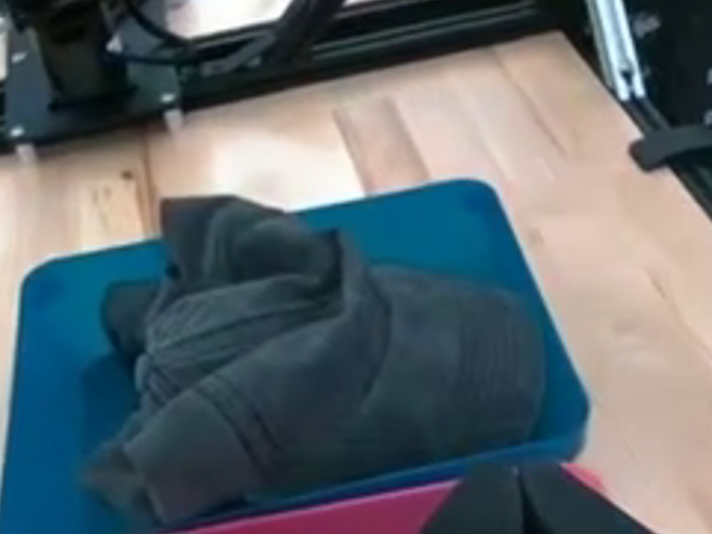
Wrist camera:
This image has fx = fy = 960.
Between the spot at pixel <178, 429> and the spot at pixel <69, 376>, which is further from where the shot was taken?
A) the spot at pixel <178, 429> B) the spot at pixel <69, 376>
B

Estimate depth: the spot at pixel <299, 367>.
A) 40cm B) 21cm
A

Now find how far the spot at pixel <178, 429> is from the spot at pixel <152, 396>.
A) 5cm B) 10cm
A

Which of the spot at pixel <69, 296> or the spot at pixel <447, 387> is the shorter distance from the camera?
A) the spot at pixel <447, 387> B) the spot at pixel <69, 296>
A

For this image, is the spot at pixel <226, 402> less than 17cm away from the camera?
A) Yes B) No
B

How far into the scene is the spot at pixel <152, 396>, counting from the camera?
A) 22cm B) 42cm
B

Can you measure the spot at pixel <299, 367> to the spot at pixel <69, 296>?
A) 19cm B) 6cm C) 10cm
A

